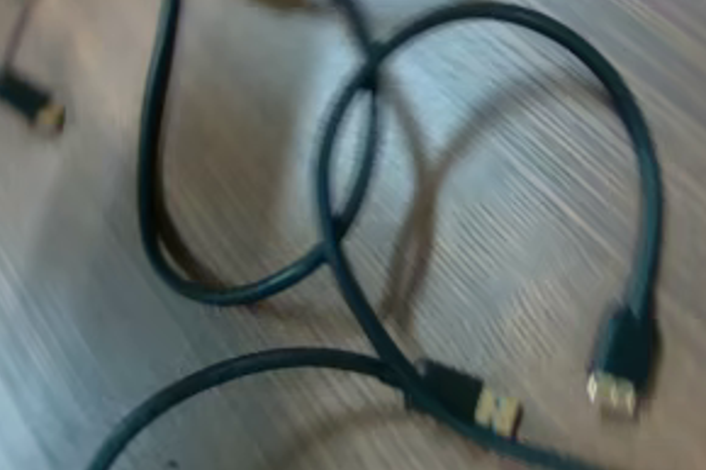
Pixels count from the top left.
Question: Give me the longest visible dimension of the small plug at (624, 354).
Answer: about 1.1 inches

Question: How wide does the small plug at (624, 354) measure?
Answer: about 0.6 inches

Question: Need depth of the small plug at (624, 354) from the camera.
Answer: about 8.6 inches

